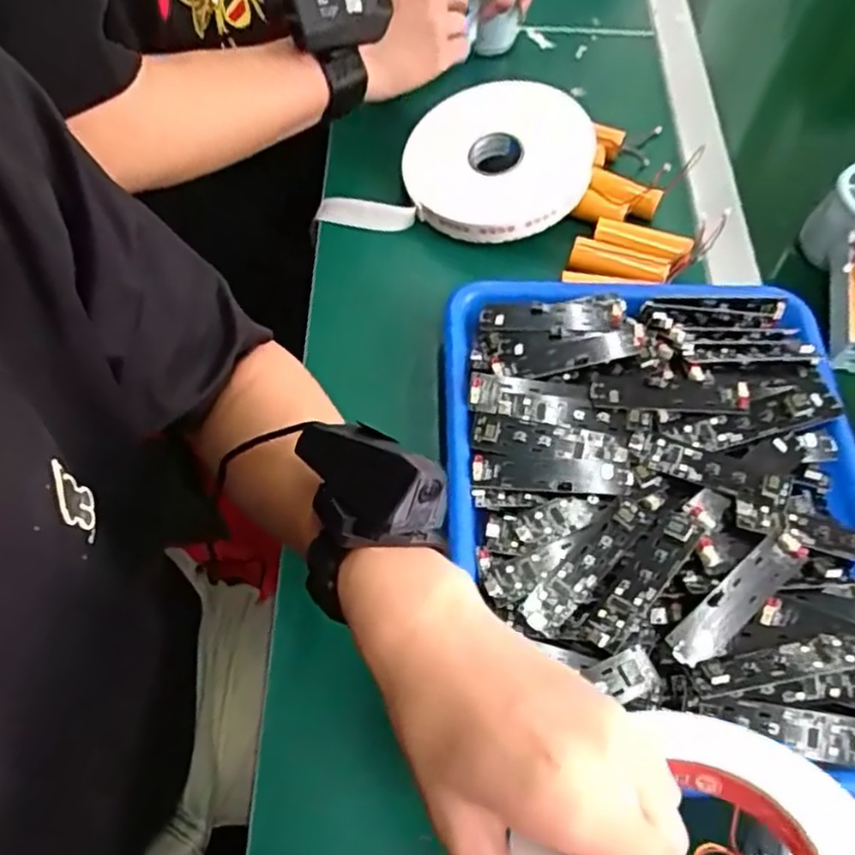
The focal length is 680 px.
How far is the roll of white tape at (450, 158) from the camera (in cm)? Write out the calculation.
Opposite edges: (323, 200), (581, 198)
Physical size: about 20.0 cm
Size in the image = sqrt((581 - 323)^2 + (200 - 198)^2) = 258 px
Distance = focal length * physical size / size in the image = 680 * 20.0 / 258 = 52.7 cm
